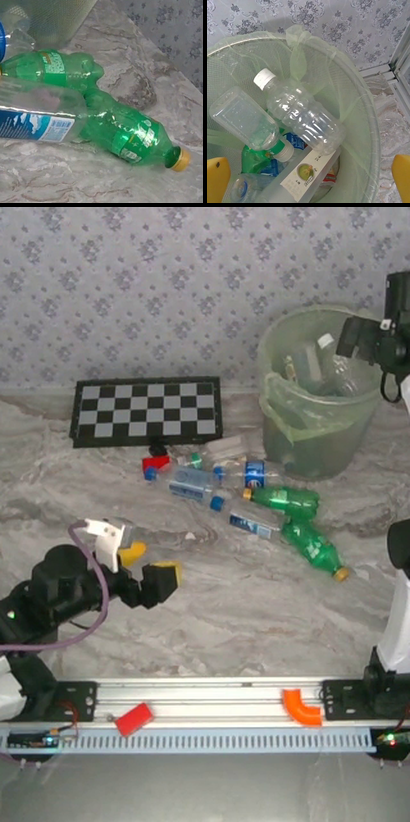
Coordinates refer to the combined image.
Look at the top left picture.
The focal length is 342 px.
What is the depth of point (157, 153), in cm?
41.8
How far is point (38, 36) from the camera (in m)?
0.477
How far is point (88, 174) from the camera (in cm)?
39.6
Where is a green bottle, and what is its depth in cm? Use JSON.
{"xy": [130, 133], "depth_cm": 39.9}
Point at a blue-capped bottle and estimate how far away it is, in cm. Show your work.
Location: (22, 116)
Edge pixels: (4, 137), (9, 76)
Apparent size = sqrt((9 - 4)**2 + (137 - 76)**2) = 61 px
True size ~ 6.2 cm
Depth = focal length * true size / apparent size = 342 * 6.2 / 61 = 34.8 cm
